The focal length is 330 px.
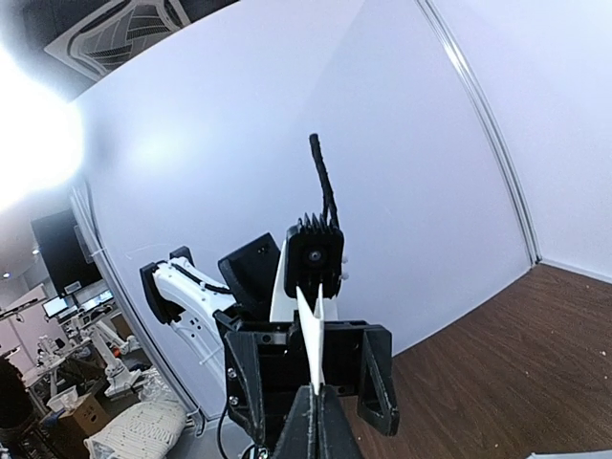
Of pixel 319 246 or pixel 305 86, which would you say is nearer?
pixel 319 246

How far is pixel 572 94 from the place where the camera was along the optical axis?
0.442 m

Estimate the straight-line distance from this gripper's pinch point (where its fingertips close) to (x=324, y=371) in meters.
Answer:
0.146

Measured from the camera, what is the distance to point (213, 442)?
636 millimetres

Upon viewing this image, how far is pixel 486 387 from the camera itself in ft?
1.498

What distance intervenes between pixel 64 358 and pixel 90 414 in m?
0.987

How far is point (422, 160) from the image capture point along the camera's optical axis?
0.732 m

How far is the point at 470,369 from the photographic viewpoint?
0.522 meters

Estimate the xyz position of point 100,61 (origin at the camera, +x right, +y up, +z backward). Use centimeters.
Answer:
(-153.5, 121.4, -181.5)

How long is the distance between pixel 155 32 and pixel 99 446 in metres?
2.443

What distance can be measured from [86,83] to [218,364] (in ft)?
8.182

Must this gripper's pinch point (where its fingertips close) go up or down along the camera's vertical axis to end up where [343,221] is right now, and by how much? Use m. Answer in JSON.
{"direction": "up", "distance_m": 0.068}

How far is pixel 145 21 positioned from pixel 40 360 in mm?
3358

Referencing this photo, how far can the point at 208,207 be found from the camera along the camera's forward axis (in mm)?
695

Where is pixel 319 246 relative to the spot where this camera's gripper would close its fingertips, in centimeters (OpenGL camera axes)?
(0.4, 4.3, -10.8)

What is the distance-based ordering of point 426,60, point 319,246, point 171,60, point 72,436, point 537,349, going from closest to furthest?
point 319,246 → point 537,349 → point 171,60 → point 426,60 → point 72,436

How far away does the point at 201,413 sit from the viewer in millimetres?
734

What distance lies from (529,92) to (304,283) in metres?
0.679

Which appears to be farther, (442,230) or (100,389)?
(100,389)

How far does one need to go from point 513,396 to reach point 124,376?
4.575 ft

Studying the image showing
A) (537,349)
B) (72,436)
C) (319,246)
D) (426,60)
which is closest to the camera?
(319,246)

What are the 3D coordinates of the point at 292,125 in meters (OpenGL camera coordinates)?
(-0.041, 0.226, -0.698)

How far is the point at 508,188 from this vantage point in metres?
0.760

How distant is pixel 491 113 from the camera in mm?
718

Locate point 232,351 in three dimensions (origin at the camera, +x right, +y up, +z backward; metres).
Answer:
(-0.047, -0.074, -0.181)

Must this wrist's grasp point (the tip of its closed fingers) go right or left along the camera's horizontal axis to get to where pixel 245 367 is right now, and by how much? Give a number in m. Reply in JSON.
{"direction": "left", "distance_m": 0.039}
